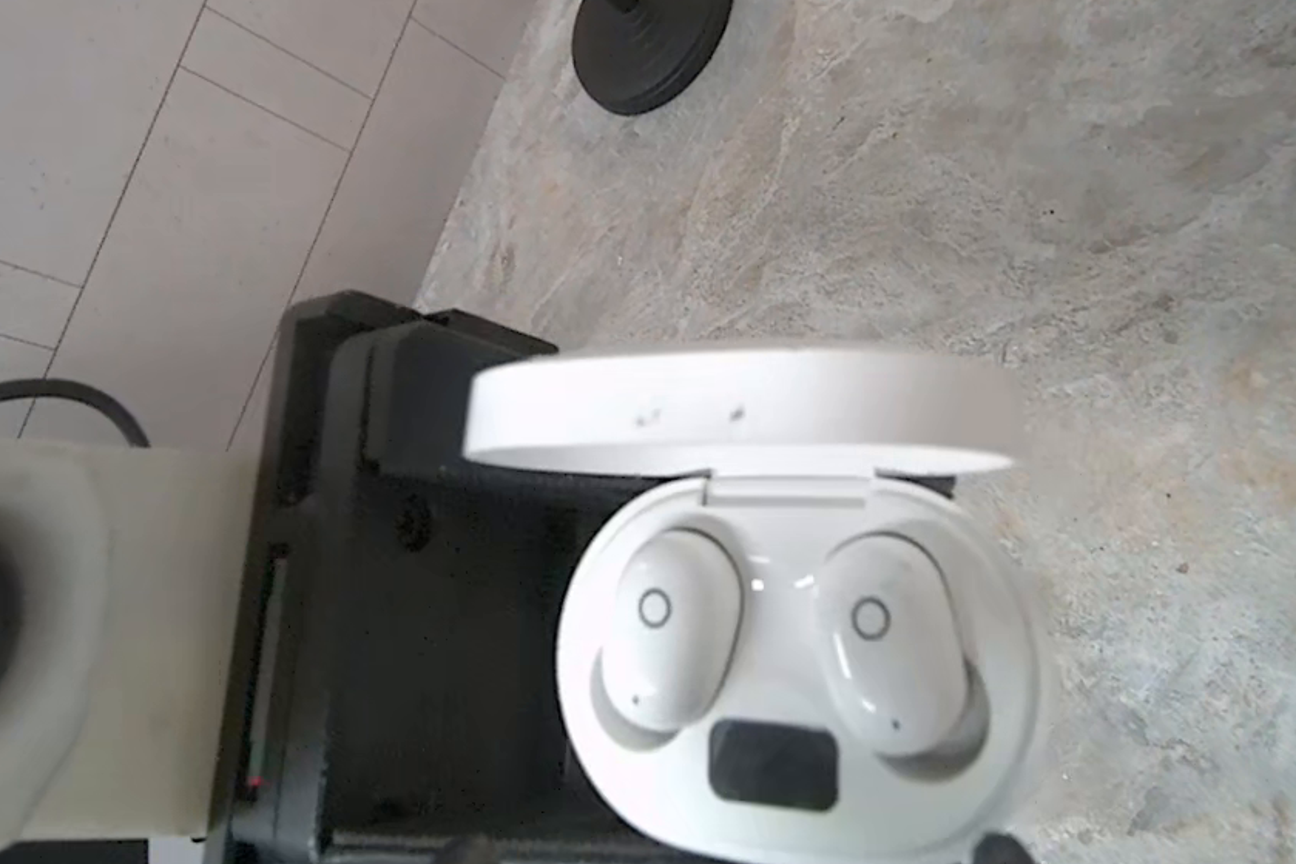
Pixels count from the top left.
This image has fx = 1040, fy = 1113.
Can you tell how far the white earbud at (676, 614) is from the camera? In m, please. 0.115 m.
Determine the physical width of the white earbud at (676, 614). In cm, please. 1.4 cm.
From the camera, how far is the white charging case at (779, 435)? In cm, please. 9.8 cm.
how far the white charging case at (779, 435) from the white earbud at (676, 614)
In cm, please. 2.9 cm.
